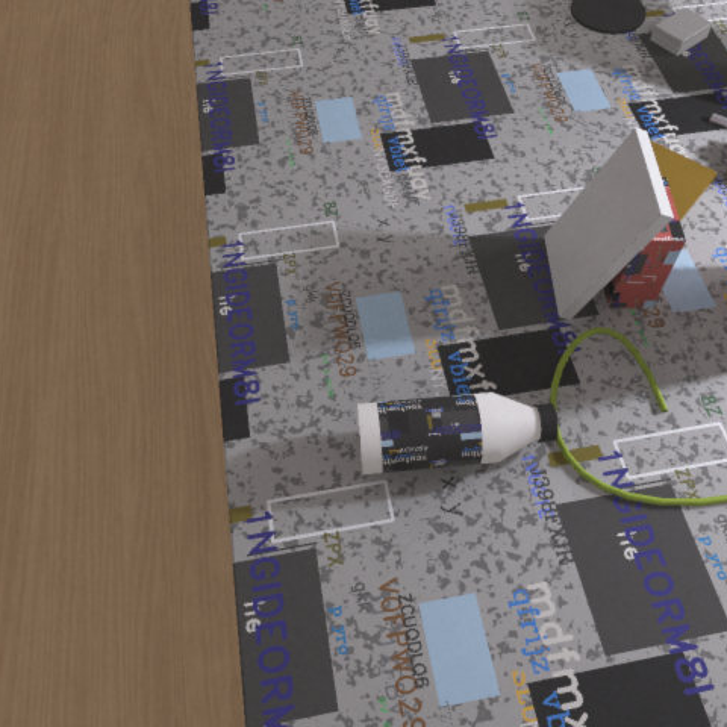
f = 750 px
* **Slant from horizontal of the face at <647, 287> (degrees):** 90°
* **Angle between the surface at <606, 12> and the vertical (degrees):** 90°
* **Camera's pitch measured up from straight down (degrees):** 33°
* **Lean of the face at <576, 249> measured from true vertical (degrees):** 22°
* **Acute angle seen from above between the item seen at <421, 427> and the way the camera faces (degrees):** 88°
